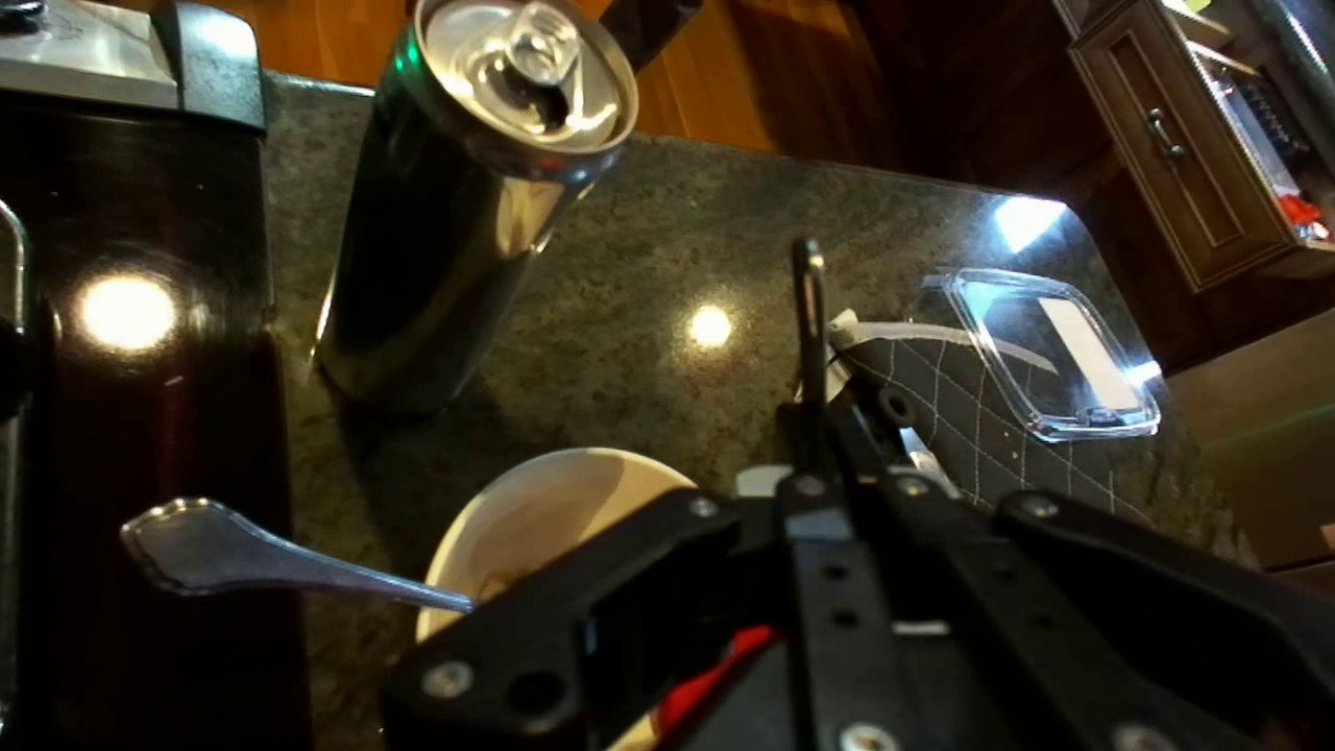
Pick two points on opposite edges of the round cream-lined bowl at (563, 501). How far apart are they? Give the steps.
Actual size ≈ 7.8 cm
Edges: (428, 571), (643, 455)
Size in pixels = √((643 − 428)² + (571 − 455)²) = 244 px
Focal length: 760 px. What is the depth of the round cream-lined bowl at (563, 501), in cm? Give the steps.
Distance from the camera = focal length × actual size ÷ size in pixels = 760 × 7.8 ÷ 244 = 24.3 cm
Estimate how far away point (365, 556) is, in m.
0.263
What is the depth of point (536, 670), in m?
0.087
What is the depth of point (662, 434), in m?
0.348
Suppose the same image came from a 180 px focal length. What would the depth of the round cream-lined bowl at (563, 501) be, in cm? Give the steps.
Distance from the camera = focal length × actual size ÷ size in pixels = 180 × 7.8 ÷ 244 = 5.8 cm
